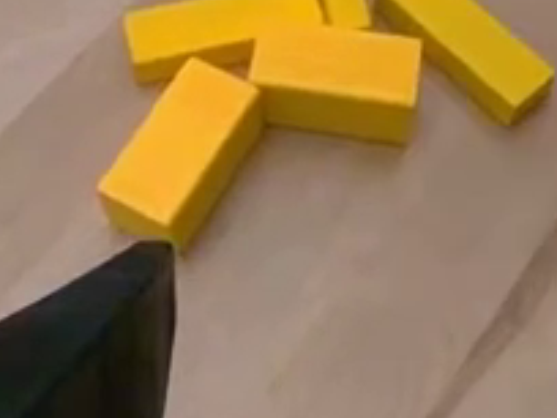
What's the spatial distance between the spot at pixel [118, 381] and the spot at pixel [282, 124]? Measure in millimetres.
About 253 mm
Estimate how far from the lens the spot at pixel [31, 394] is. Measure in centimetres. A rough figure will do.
About 7 cm
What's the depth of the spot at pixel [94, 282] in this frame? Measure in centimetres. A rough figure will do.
About 10 cm
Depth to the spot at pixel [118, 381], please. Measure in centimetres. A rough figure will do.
About 8 cm
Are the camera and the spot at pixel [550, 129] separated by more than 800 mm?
No
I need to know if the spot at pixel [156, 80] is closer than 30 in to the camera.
Yes
